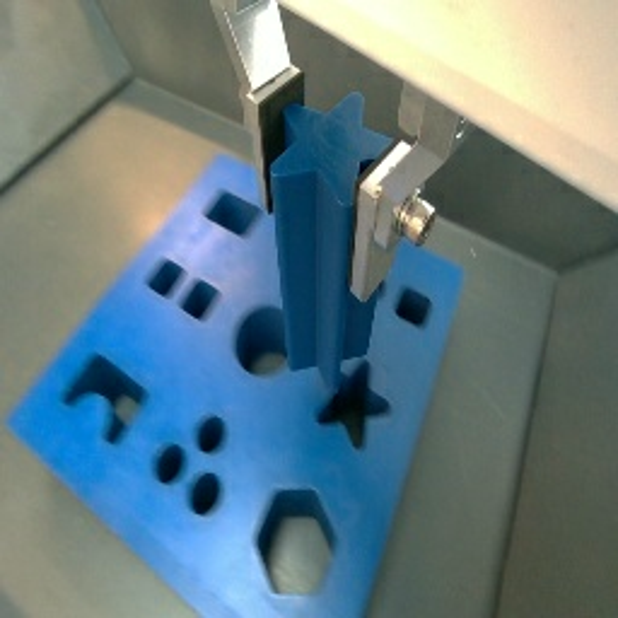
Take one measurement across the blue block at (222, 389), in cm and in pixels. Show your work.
Physical span ≈ 22.3 cm
Edges: (85, 323), (403, 476)
Span in the image = √((403 - 85)² + (476 - 323)²) = 353 px
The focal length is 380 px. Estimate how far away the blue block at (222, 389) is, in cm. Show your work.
Distance = focal length · physical span / span in the image = 380 · 22.3 / 353 = 24.0 cm
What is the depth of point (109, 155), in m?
0.426
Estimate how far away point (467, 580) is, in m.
0.230
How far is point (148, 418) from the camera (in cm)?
22.9
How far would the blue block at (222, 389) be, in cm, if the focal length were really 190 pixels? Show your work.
Distance = focal length · physical span / span in the image = 190 · 22.3 / 353 = 12.0 cm
